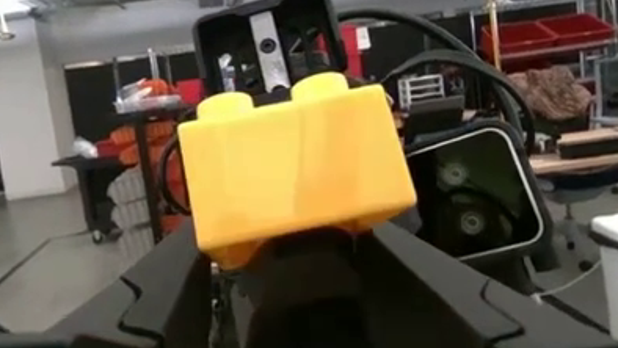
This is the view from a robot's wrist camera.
Q: Does the camera see the studs @ 320,88 at a greater distance than point 548,126?
A: no
Q: What's the range from the camera to the block @ 294,160, in inches? A rough figure will do.
A: 3
Q: Identify the one closer to the camera: point 394,337 or point 123,196.
A: point 394,337
Q: Tell me: point 159,5 or point 322,246, which is nearer the camera?
A: point 322,246
Q: How far does point 60,47 lie from the point of view of this shot, in inches? A rough figure will do.
A: 190
Q: Need depth of point 239,58 from the camera. Give it in inches. A rough figure will do.
A: 8
